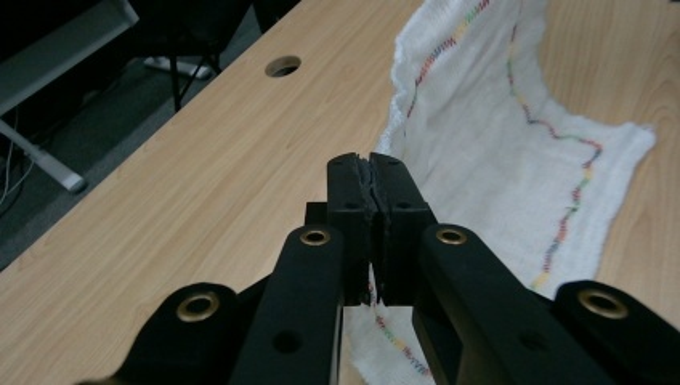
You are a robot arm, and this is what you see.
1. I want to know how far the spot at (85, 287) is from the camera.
0.302 m
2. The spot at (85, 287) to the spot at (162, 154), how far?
0.159 m
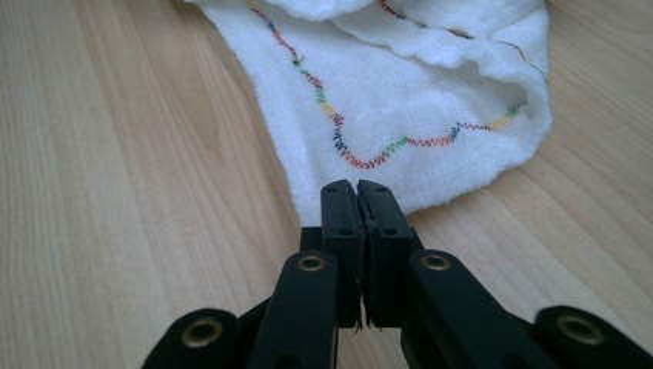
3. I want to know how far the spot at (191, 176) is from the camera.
0.145 m
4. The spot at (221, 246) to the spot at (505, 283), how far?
0.108 m
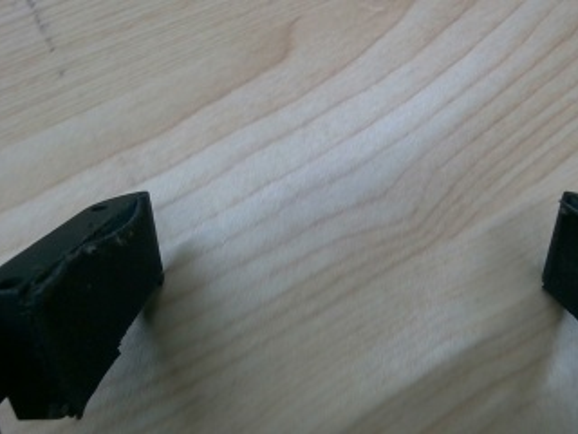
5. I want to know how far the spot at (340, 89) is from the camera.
0.118 m
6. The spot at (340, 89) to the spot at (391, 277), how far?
0.059 m
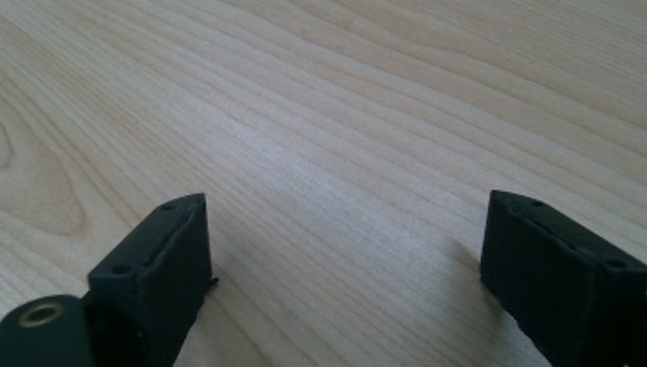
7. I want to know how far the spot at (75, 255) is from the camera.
0.106 m
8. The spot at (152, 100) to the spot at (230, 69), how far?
0.029 m
